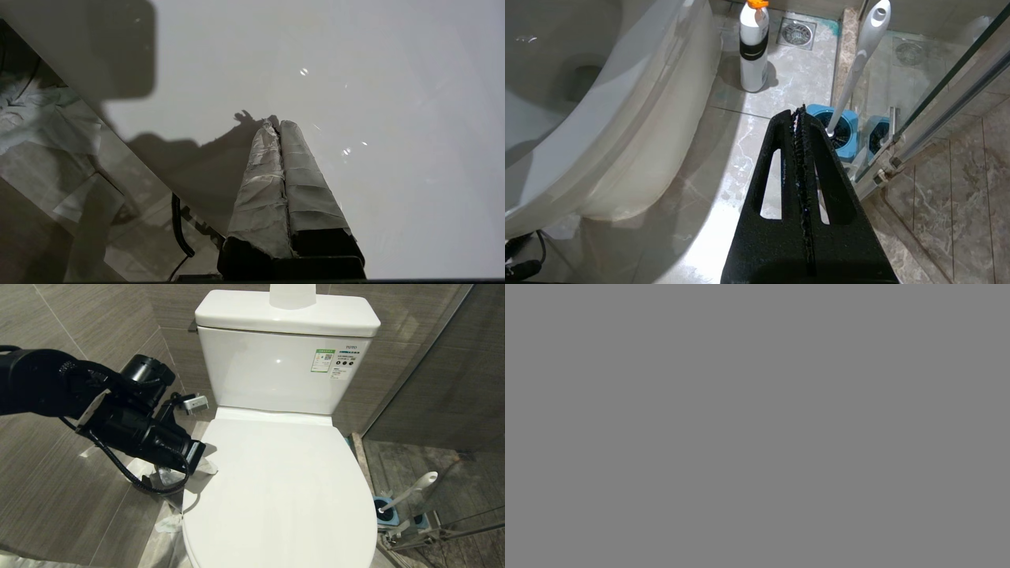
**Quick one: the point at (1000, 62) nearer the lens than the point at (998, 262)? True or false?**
true

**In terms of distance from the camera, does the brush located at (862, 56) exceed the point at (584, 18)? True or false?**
false

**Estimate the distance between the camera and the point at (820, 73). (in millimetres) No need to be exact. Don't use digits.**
eight hundred seventy-three millimetres

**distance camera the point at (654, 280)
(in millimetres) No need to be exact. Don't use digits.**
six hundred fifty-six millimetres

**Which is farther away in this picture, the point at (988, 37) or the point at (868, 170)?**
the point at (868, 170)

